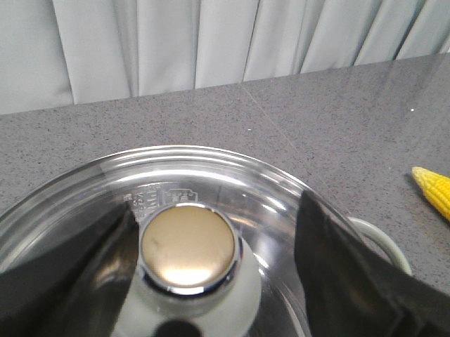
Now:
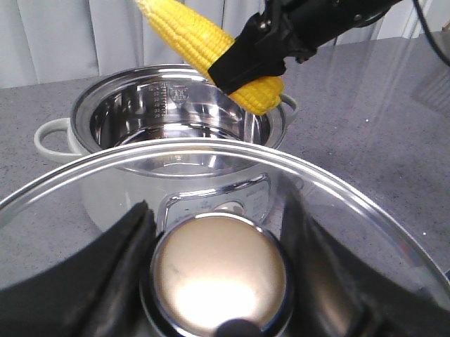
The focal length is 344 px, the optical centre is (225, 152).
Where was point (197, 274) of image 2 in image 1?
moved
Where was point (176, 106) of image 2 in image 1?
hidden
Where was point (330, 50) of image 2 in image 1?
[388, 66]
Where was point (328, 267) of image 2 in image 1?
on the gripper
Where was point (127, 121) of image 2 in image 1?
hidden
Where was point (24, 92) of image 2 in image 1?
out of view
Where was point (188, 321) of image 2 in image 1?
moved
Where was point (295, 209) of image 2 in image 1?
on the gripper
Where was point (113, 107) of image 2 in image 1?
hidden
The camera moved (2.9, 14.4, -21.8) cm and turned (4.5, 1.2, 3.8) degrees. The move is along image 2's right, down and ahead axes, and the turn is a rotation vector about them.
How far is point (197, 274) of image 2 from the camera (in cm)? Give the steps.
Match in image 1: it moved, so can't triangulate
Depth by eye ≈ 9.6 cm
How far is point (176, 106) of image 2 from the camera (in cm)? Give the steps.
Match in image 1: hidden, so can't triangulate
Depth by eye ≈ 49.2 cm
